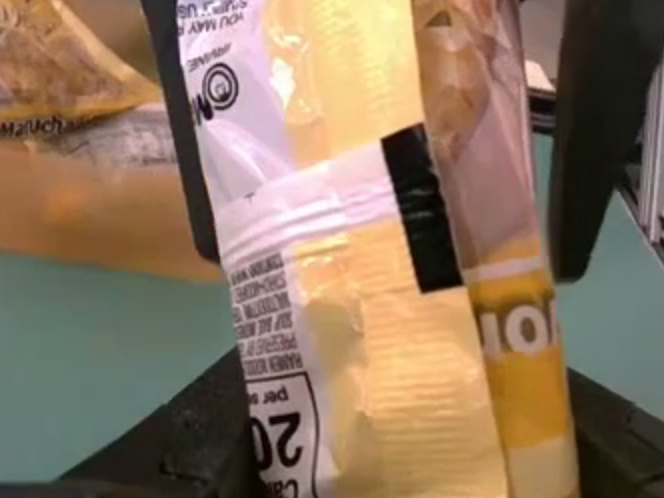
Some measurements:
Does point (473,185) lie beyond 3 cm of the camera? Yes.
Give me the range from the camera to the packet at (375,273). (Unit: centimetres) 6.5
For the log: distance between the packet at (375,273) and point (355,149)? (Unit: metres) 0.013
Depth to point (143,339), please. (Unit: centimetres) 29.5
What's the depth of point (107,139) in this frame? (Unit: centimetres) 32.2
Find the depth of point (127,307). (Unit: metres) 0.307
